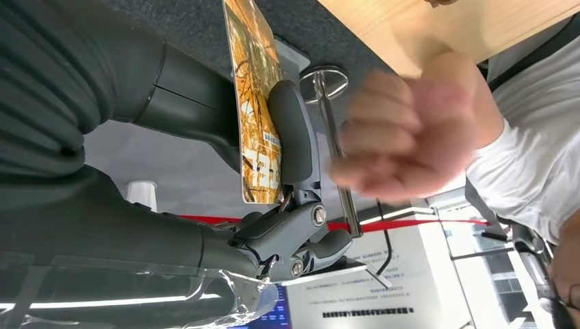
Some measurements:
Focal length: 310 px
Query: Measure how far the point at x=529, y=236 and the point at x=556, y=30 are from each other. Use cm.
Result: ~171.3 cm
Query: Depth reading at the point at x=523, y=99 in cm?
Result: ~71.2 cm
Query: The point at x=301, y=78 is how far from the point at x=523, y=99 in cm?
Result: ~139.3 cm
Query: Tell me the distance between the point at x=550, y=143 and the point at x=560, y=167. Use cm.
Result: ~5.1 cm
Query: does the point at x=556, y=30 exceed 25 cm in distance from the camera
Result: Yes
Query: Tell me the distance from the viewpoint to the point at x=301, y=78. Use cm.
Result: ~196.3 cm
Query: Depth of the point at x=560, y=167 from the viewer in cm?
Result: ~60.6 cm
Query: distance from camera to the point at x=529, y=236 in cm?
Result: ~187.1 cm
